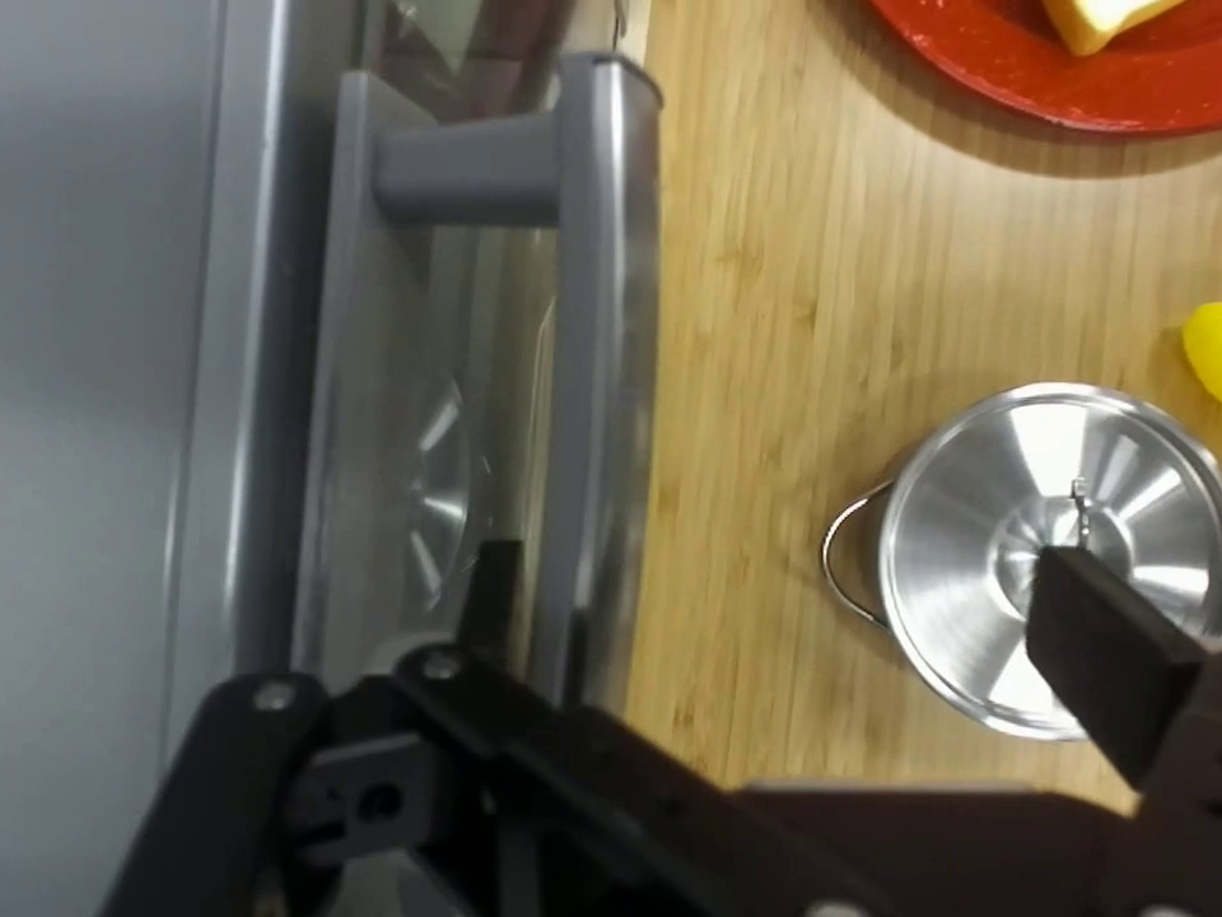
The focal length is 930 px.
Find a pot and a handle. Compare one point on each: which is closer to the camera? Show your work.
Pot: pixel (975, 562), depth: about 31.8 cm
Handle: pixel (600, 383), depth: about 13.0 cm
Compare the depths: 13.0 < 31.8
Answer: handle
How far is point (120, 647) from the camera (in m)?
0.153
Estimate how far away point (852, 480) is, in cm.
38.5
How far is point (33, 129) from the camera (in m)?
0.141
